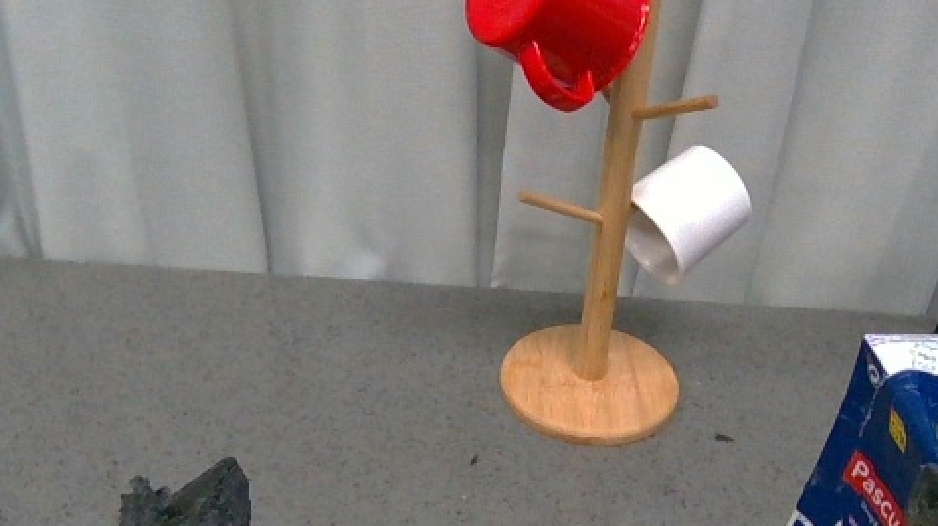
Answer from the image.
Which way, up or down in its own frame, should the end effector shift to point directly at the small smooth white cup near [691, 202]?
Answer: down
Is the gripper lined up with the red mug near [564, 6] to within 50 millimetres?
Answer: Yes.
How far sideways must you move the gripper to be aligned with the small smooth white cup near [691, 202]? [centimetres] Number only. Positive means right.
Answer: 11.1
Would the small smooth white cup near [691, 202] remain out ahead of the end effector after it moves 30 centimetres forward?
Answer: Yes.
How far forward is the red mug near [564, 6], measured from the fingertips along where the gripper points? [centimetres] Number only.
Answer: 32.7
